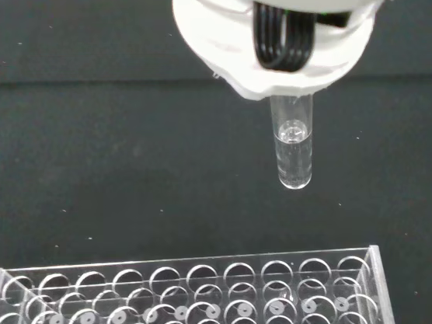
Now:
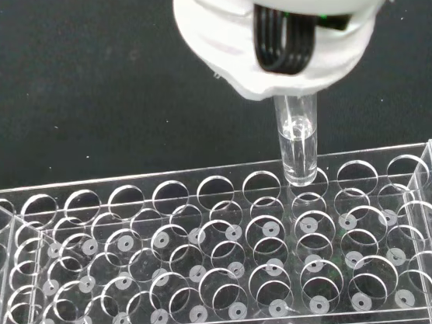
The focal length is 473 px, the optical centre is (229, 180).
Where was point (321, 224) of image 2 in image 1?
[286, 309]
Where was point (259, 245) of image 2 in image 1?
[235, 323]
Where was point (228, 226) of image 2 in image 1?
[209, 306]
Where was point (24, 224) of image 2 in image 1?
[34, 297]
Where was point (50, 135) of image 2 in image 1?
[60, 217]
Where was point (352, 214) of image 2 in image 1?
[312, 300]
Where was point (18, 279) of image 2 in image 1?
out of view
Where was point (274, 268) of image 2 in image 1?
out of view
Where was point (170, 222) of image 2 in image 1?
[161, 301]
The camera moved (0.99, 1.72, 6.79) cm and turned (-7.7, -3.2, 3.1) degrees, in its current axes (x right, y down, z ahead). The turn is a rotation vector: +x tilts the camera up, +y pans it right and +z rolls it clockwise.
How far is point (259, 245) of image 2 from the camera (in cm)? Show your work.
In image 1: (235, 323)
Lens distortion: small
Without the rotation = (235, 323) rotated by (7.7, 3.2, -3.1) degrees = (267, 255)
Shift in y = 255 − 245 = 10 px
Pixels from centre = 255 − 180 = 75 px
Depth = (focal length × move down − pixels from centre × move ahead) ÷ shift = (473 × 1.72 − 75 × 6.79) ÷ 10 = (813.56 − 509.25) ÷ 10 = 304.31 ÷ 10 = 30.4 cm
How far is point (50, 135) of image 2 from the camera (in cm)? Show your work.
In image 1: (60, 217)
Lens distortion: small
Without the rotation = (60, 217) rotated by (7.7, 3.2, -3.1) degrees = (90, 161)
Shift in x = 90 − 50 = 40 px
Pixels from centre = 90 − 229 = -139 px
Depth = (focal length × move right − pixels from centre × move ahead) ÷ shift = (473 × 0.99 − (-139) × 6.79) ÷ 40 = (468.27 − (-943.81)) ÷ 40 = 1412.08 ÷ 40 = 35.3 cm
